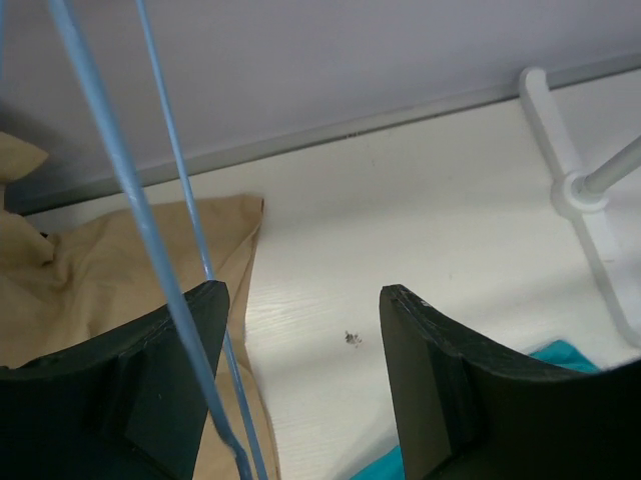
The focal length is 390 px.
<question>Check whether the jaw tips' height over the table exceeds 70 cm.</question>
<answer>no</answer>
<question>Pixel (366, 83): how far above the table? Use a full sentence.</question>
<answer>Pixel (366, 83) is 5.7 cm above the table.</answer>
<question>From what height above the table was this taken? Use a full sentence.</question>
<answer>The camera is 47.1 cm above the table.</answer>
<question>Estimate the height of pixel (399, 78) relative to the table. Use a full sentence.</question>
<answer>Pixel (399, 78) is 5.4 cm above the table.</answer>
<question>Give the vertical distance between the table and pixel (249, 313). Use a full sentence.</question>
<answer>Pixel (249, 313) is 0.0 cm above the table.</answer>
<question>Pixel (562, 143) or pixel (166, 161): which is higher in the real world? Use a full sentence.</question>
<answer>Of pixel (562, 143) and pixel (166, 161), pixel (562, 143) is higher.</answer>
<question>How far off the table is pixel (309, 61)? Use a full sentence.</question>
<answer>Relative to the table, the height of pixel (309, 61) is 11.7 cm.</answer>
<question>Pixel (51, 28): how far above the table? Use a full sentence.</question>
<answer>Measured up from the table, pixel (51, 28) is at 21.9 cm.</answer>
